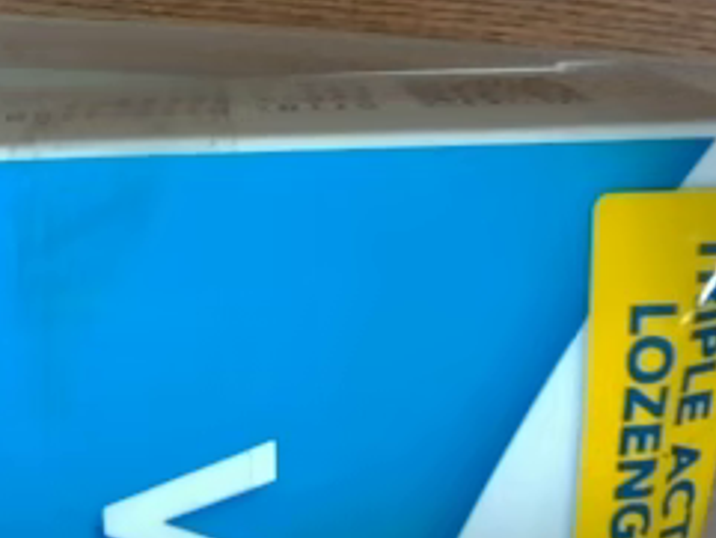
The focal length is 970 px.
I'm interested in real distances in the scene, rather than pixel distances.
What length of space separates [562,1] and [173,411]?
0.481 ft

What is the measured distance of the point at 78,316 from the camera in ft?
0.185

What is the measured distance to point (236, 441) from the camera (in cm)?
6.0

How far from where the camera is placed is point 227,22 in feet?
0.587

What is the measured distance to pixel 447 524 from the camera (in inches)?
2.55

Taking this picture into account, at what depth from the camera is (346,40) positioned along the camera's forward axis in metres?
0.182

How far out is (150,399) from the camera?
2.30 inches

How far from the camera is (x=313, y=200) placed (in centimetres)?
5.7

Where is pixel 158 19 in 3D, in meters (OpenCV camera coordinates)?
(-0.038, -0.047, 0.178)

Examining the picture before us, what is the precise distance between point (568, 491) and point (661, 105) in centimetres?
2.5

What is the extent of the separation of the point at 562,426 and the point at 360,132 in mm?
23

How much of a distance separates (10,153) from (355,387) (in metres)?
0.025

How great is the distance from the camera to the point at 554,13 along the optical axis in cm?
18.5

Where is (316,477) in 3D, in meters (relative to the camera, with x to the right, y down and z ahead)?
(-0.003, 0.013, 0.062)

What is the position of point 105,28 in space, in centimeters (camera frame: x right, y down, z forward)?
(-4.8, -4.6, 17.7)

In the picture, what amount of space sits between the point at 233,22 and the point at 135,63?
20 mm

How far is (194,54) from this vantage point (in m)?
0.180
